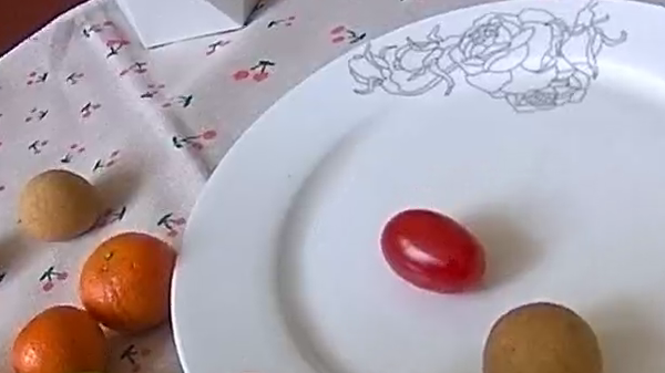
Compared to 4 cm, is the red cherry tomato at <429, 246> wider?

No.

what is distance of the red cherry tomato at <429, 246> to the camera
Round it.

~21 cm.

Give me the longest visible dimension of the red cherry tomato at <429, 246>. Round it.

~3 cm.

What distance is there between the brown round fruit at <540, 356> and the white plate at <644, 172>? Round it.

~9 cm.

